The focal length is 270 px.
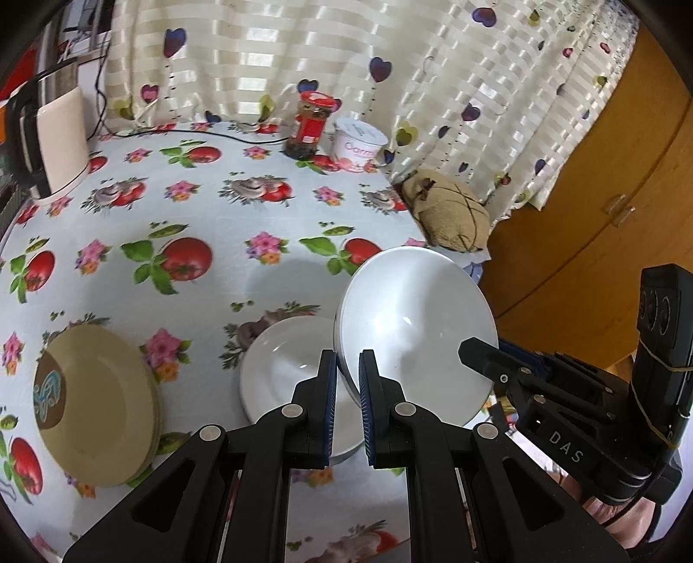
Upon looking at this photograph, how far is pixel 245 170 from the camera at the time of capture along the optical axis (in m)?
0.402

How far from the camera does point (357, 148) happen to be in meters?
0.461

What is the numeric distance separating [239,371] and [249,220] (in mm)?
207

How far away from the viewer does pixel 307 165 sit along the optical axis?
472mm

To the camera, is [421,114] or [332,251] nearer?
[332,251]

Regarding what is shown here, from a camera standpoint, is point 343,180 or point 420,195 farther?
point 420,195

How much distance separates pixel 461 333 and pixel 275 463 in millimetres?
152

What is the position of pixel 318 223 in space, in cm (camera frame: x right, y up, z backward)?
(-3.9, 10.1, -38.7)

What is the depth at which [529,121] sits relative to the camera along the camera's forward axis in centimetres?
56.0

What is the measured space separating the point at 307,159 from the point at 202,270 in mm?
326

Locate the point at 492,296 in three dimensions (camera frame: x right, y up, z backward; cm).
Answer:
(61.9, -2.1, -99.3)

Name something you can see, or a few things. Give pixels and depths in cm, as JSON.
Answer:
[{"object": "round white ceramic bowl", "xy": [416, 329], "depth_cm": 18.2}, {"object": "flowered tabletop", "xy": [208, 217], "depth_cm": 32.0}]

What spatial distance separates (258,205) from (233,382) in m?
0.254

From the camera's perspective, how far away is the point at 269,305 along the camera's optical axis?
0.937 feet

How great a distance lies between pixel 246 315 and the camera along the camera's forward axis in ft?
0.883

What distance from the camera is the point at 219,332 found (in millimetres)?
248

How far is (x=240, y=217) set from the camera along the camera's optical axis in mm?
340

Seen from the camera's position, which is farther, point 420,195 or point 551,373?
point 420,195
